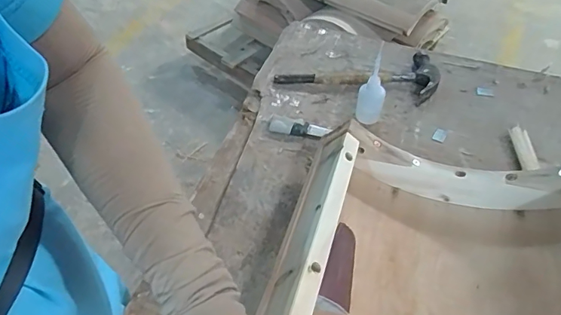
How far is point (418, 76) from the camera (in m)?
0.646
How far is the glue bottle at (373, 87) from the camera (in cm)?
56.8
